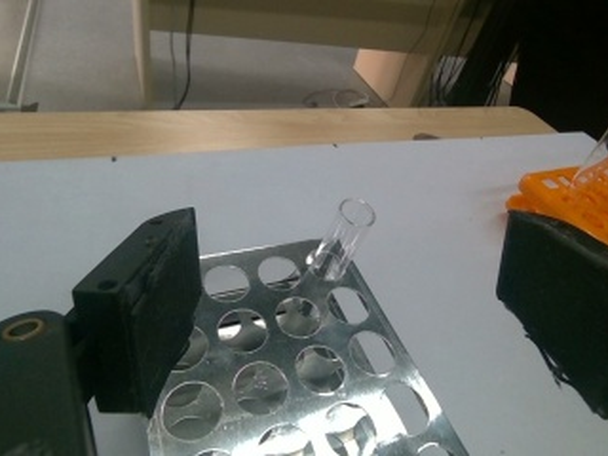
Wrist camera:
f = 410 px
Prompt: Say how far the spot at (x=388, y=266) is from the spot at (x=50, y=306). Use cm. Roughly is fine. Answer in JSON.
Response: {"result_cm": 22}

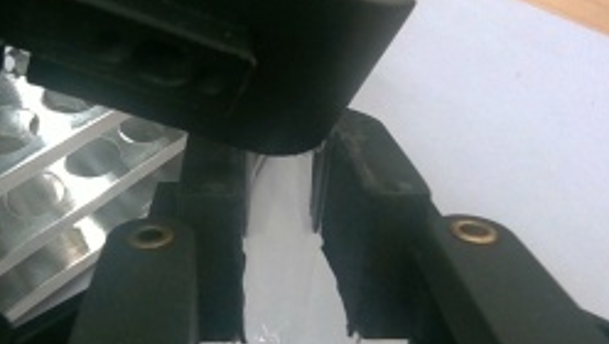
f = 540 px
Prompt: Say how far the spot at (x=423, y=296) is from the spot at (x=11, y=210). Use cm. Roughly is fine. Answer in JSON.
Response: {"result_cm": 14}

